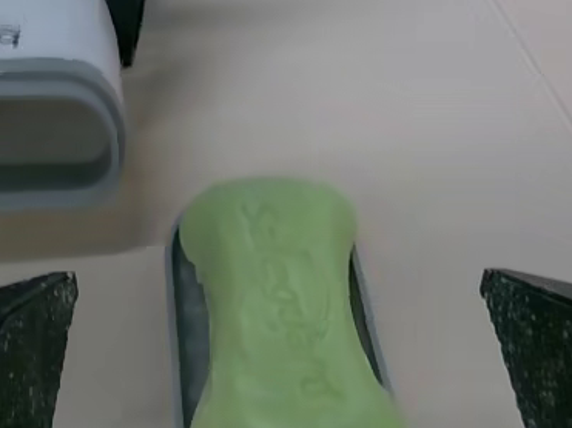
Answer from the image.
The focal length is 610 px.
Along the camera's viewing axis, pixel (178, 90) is 9 in out.
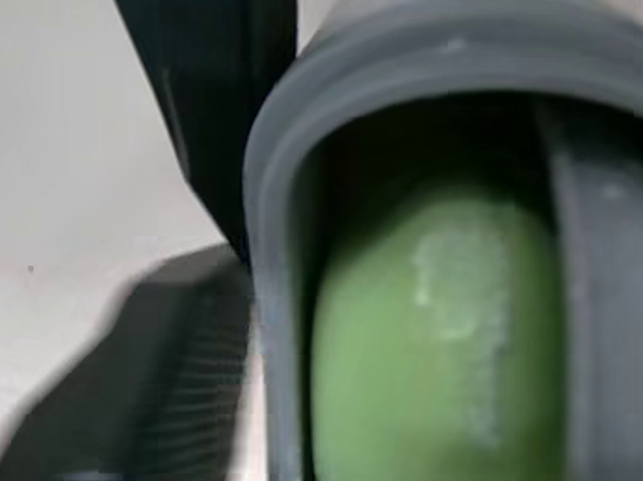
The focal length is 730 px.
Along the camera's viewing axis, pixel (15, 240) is 6 in out.
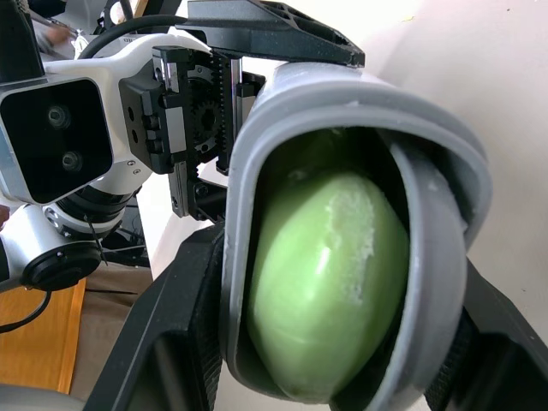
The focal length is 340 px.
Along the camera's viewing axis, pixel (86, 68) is 5 in out.
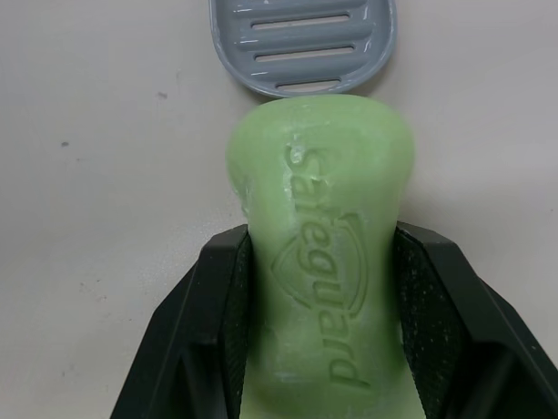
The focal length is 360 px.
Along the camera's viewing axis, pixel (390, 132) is 3 in out.
